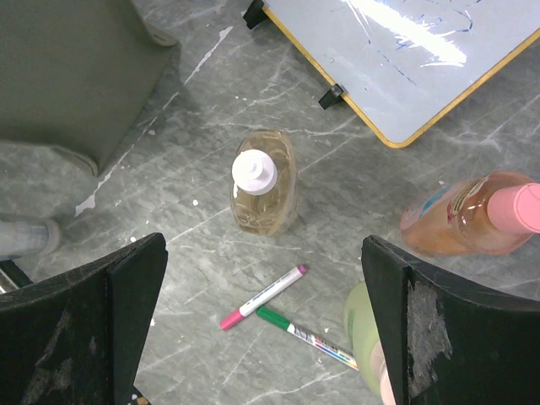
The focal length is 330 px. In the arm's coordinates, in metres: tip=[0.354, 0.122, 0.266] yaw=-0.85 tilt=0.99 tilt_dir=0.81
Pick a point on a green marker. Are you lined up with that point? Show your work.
Green marker: pixel (274, 318)
Where the gripper would land, going straight down: (298, 235)
Gap right in the picture ≈ -0.028 m
Gap up in the picture ≈ -0.097 m
Picture right, in the arm's axes = (cos(yaw), sin(yaw)) = (cos(-0.85), sin(-0.85)) = (0.660, -0.751)
Picture up, in the arm's axes = (-sin(yaw), cos(yaw)) = (0.751, 0.660)
Move = gap right · picture right + gap up · picture up = -0.028 · (0.660, -0.751) + (-0.097) · (0.751, 0.660) = (-0.091, -0.043) m
New position = tip + move = (0.354, 0.122) + (-0.091, -0.043) = (0.263, 0.079) m
Distance to move = √((-0.091)² + (-0.043)²) = 0.101 m
Lined up (within 0.02 m)? 0.101 ≥ 0.02, so no
